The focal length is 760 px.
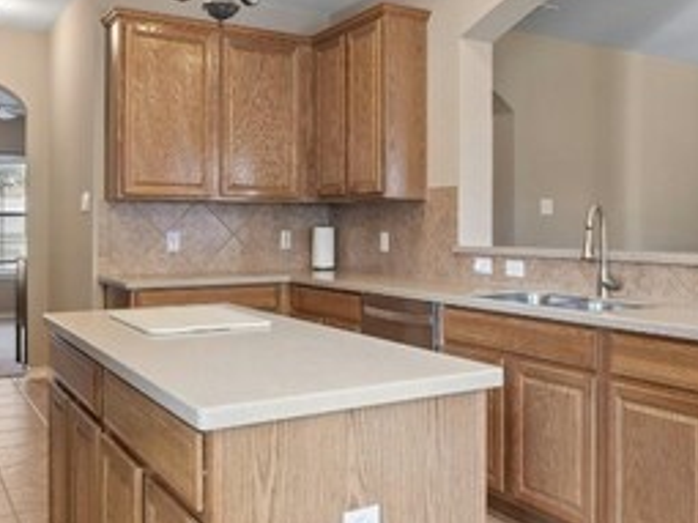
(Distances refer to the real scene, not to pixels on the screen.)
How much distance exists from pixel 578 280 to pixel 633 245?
3.54 meters

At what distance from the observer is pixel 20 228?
10.2 m

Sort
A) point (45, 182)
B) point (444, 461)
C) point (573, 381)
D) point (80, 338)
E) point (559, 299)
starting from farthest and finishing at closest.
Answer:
1. point (45, 182)
2. point (559, 299)
3. point (573, 381)
4. point (80, 338)
5. point (444, 461)

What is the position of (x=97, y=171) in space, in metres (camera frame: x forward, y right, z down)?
(4.55, -1.49, -0.54)

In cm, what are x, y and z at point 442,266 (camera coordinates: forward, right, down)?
(422, 52, 3)

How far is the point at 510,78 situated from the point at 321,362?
4794mm

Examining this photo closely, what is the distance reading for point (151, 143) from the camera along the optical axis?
4.22 m

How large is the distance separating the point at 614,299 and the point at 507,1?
5.45 ft

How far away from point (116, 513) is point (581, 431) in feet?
5.20

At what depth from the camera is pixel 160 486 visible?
59.2 inches

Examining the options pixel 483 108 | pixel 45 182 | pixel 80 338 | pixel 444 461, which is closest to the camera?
pixel 444 461

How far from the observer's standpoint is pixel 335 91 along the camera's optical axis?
4.52 m

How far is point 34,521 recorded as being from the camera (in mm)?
3081

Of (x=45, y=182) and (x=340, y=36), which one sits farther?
(x=45, y=182)

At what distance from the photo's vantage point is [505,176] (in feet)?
19.8

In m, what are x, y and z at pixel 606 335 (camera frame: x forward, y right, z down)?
(2.52, 0.85, 0.24)

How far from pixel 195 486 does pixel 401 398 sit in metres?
0.41

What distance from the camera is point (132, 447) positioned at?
168 cm

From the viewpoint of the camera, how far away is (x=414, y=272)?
4442 millimetres

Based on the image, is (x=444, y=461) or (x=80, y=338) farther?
(x=80, y=338)

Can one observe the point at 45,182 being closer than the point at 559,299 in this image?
No

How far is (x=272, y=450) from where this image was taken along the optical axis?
135 centimetres

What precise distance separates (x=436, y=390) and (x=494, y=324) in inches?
61.4
